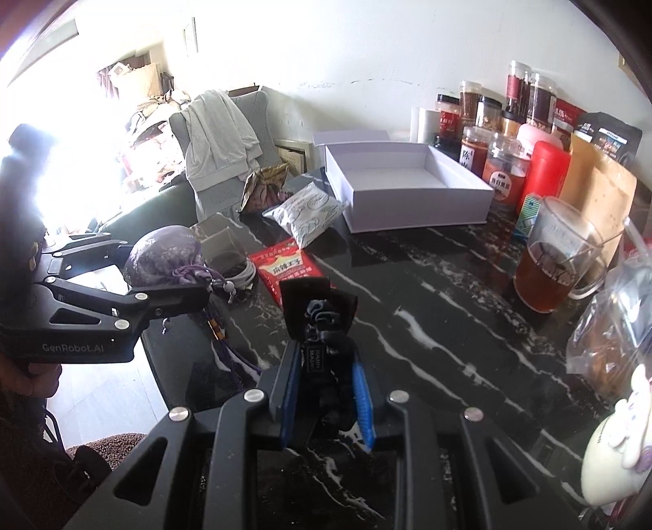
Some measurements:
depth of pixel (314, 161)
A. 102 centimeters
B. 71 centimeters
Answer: A. 102 centimeters
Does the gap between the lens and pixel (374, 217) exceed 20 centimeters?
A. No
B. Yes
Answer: B. Yes
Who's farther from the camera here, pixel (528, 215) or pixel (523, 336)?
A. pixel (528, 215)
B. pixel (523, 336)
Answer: A. pixel (528, 215)
